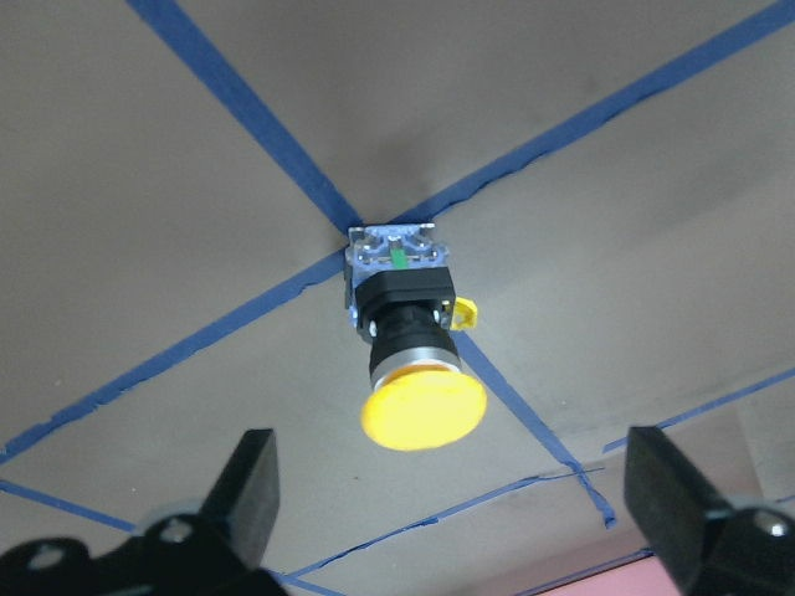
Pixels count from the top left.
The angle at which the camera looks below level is 43°.
